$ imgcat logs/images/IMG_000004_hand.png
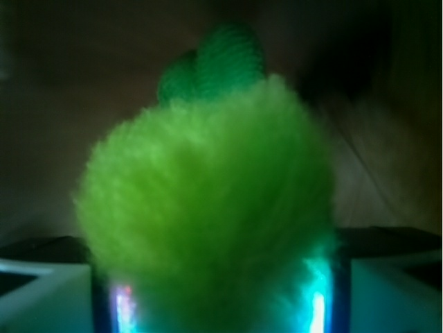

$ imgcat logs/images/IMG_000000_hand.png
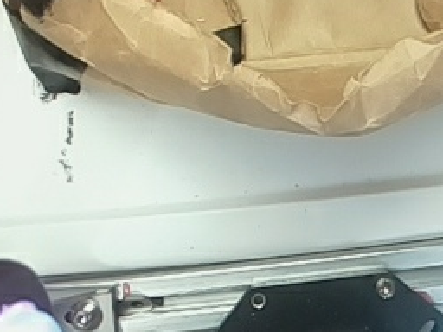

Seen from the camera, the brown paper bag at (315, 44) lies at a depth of 28 cm.
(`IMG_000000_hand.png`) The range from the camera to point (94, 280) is 29 cm.
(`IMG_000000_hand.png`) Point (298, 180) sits 28 cm from the camera.
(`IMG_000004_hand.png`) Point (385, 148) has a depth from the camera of 9 cm.
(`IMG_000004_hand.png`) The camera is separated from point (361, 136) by 10 cm.
